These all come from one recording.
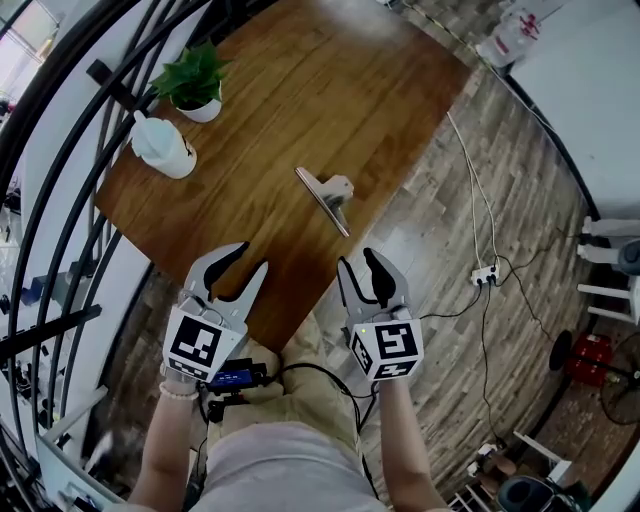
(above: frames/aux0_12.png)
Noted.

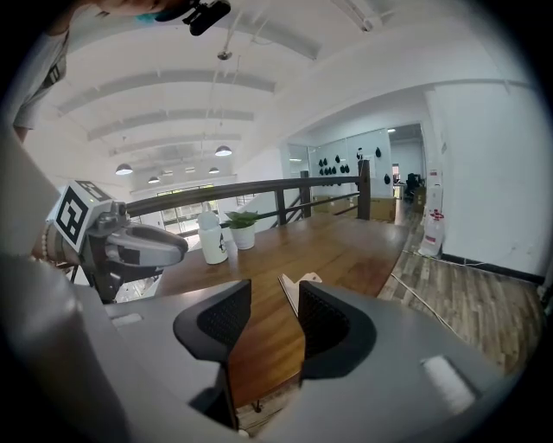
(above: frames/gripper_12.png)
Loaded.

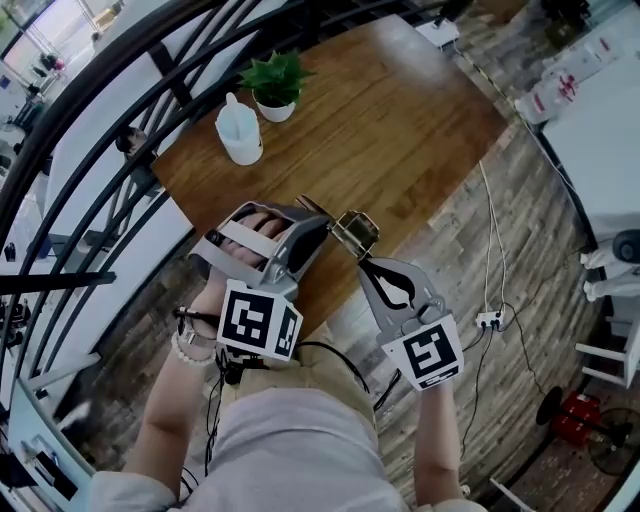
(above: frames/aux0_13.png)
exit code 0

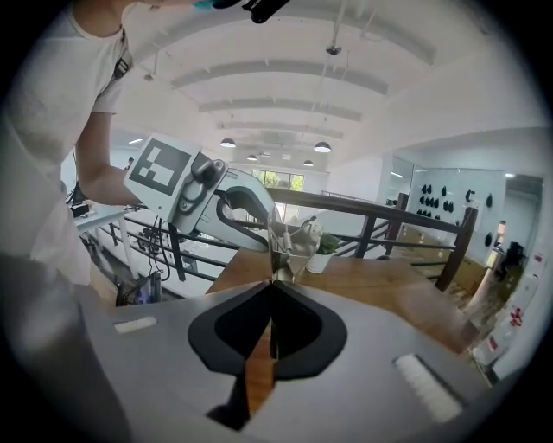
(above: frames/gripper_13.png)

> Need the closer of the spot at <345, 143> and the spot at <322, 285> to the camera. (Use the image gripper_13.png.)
The spot at <322, 285>
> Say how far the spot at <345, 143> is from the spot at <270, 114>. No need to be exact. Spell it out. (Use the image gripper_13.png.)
Three hundred five centimetres
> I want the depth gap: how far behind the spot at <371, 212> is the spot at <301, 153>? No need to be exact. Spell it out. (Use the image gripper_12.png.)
One hundred forty-two centimetres
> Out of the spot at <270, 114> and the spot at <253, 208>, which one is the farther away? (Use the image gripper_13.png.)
The spot at <270, 114>
